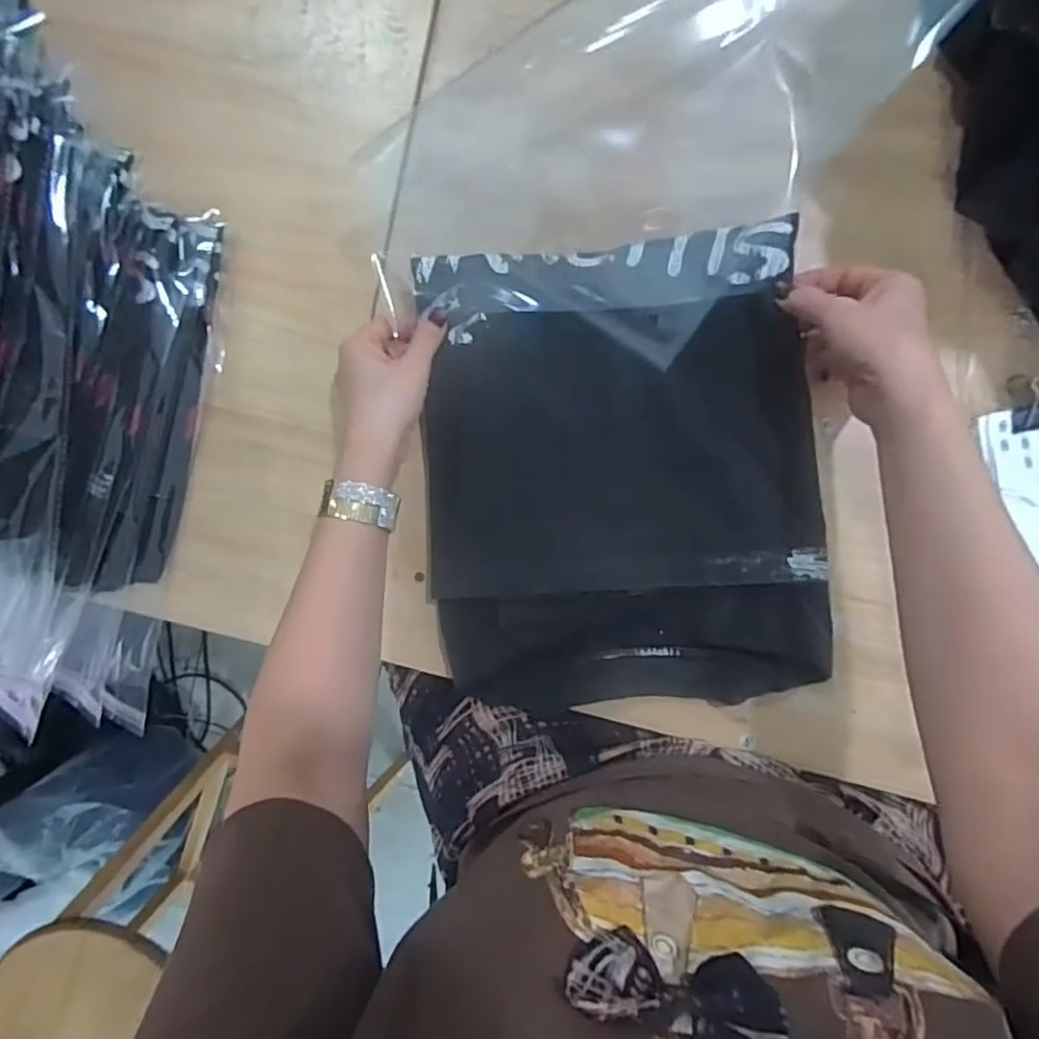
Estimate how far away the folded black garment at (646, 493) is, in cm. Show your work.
Edges: (627, 244), (627, 697)
Physical size ~ 32.4 cm
Apparent size = 697 - 244 = 453 px
Focal length ~ 630 px
Distance = focal length * physical size / apparent size = 630 * 32.4 / 453 = 45.1 cm
